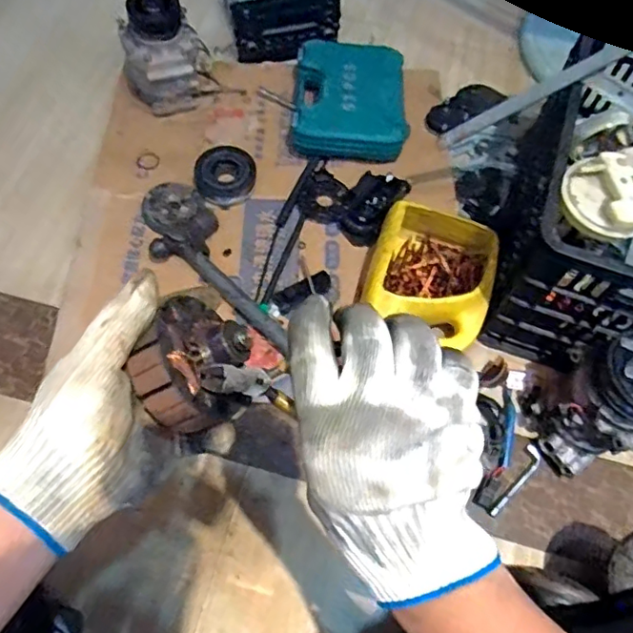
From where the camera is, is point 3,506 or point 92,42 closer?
point 3,506

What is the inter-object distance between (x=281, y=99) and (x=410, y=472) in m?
1.008

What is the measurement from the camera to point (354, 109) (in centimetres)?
101.6

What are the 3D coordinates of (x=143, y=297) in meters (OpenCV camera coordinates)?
(-0.093, -0.010, 0.306)

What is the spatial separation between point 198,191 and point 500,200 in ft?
1.790

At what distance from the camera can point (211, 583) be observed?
731mm

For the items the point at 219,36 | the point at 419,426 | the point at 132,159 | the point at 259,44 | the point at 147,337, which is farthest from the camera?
the point at 219,36

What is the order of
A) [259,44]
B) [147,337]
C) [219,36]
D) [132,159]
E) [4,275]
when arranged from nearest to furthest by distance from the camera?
[147,337] → [4,275] → [132,159] → [259,44] → [219,36]

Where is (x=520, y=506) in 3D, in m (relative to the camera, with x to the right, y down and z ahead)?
(0.289, 0.269, 0.800)

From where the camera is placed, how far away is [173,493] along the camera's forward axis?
76.9cm

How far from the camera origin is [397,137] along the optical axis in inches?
39.37

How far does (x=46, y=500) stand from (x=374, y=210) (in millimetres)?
731

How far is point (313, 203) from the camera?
100.2 cm

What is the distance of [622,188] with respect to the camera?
2.312ft

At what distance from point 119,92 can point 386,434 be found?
3.608 feet

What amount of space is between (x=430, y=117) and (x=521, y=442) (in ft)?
2.057

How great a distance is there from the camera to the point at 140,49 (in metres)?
1.001

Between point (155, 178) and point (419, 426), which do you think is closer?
point (419, 426)

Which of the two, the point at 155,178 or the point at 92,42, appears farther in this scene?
the point at 92,42

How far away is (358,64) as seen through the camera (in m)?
1.088

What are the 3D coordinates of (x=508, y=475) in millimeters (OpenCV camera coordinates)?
(274, 227, 810)

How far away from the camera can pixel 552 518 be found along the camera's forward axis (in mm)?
801

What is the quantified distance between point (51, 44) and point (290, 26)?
49.5cm
